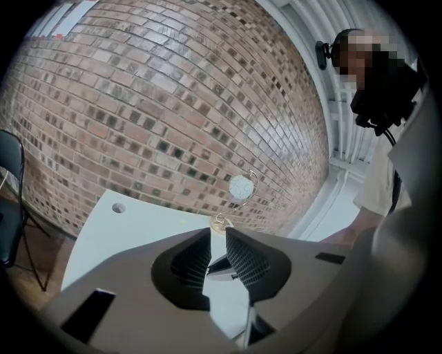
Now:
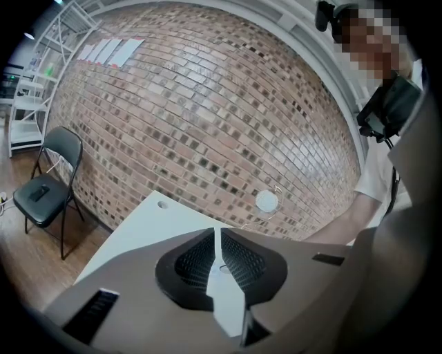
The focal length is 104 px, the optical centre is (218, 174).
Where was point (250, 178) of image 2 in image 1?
[222, 162]
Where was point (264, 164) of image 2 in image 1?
[237, 145]
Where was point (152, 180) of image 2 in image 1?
[103, 176]
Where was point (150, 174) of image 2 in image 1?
[99, 169]
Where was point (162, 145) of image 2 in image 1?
[108, 128]
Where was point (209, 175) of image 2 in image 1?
[172, 162]
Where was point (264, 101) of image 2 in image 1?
[240, 71]
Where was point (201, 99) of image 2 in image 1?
[159, 64]
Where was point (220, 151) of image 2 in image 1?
[184, 130]
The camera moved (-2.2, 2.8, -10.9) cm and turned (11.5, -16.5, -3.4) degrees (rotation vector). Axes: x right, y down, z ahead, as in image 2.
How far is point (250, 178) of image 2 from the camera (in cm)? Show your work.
In image 1: (222, 162)
Lens distortion: small
Without the rotation = (222, 162) rotated by (-11.5, 16.5, 3.4) degrees = (253, 184)
Disparity in y = 184 - 178 = 6 px, too small to triangulate
Estimated depth: about 67.6 cm
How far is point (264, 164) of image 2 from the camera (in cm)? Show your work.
In image 1: (237, 145)
Lens distortion: small
Without the rotation = (237, 145) rotated by (-11.5, 16.5, 3.4) degrees = (271, 167)
Disparity in x = 271 - 264 = 7 px, too small to triangulate
Estimated depth: about 66.4 cm
